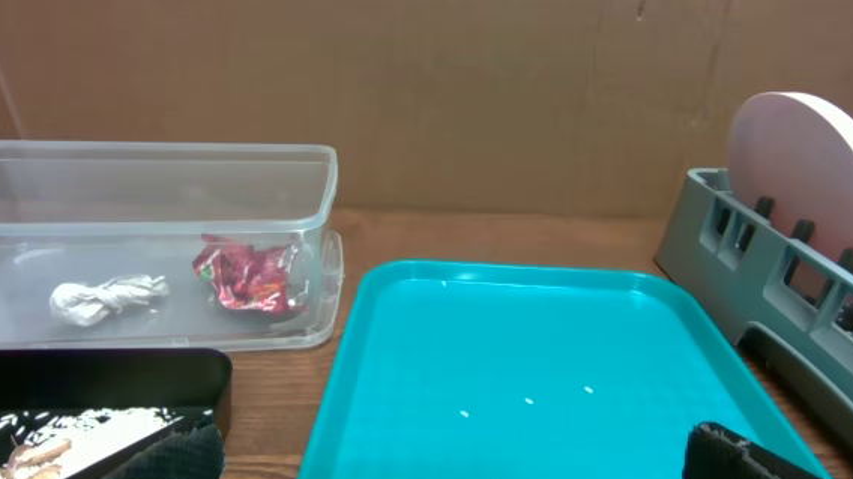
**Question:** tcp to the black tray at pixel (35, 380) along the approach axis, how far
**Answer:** Approx. 164 millimeters.

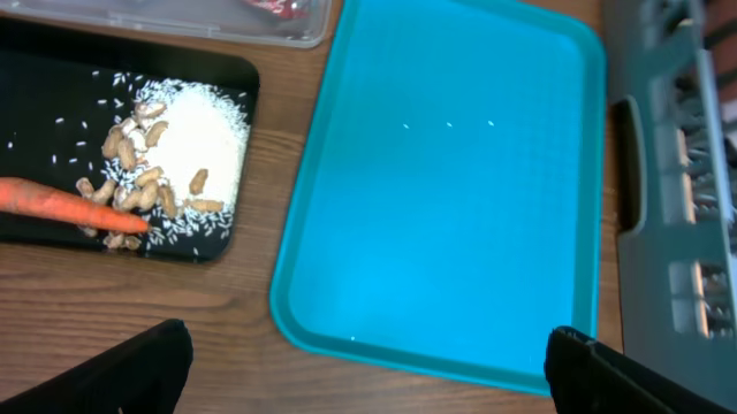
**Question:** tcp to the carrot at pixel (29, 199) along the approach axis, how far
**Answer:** Approx. 191 millimeters.

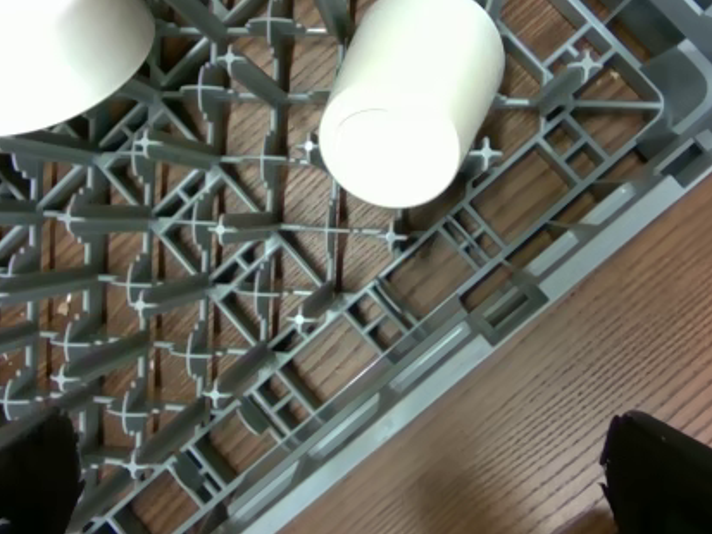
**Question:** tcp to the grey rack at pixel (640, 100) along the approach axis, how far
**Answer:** Approx. 229 millimeters.

